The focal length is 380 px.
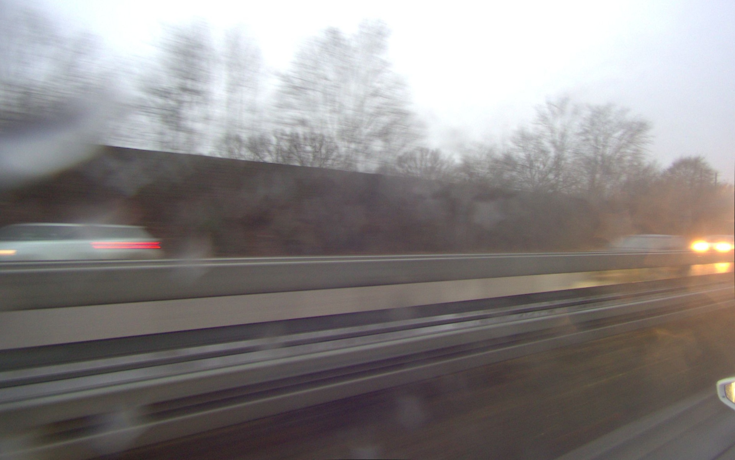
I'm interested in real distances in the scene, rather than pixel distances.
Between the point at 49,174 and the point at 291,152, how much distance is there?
11751 millimetres

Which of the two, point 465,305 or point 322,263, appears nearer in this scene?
point 322,263

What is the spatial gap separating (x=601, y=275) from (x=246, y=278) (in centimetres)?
420

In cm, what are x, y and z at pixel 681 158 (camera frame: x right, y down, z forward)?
(4341, -997, 5255)

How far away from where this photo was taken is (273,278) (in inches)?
90.7

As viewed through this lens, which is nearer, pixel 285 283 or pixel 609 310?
pixel 285 283

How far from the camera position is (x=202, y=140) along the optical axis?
20.4 meters

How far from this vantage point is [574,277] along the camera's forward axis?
14.5 ft

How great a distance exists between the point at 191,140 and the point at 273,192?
5.14 meters

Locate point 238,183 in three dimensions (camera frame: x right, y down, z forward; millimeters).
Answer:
(-6974, -2498, 19977)

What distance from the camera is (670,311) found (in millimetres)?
4806

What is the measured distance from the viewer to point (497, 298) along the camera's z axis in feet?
13.8

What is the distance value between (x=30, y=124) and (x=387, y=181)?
18.7 metres

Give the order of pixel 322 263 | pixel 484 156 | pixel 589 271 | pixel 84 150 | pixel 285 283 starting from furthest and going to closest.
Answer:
1. pixel 484 156
2. pixel 84 150
3. pixel 589 271
4. pixel 322 263
5. pixel 285 283

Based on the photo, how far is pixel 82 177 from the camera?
1917cm

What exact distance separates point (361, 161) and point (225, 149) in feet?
28.6

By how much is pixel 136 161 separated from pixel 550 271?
2226 centimetres

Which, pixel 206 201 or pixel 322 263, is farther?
pixel 206 201

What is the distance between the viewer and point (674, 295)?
4.83 m

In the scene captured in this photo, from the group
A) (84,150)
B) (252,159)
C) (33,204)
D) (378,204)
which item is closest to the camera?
(33,204)

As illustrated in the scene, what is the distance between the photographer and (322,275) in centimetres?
249

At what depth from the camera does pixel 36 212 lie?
1682 cm

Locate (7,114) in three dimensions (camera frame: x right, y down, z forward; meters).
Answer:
(-13.68, -4.29, 14.20)
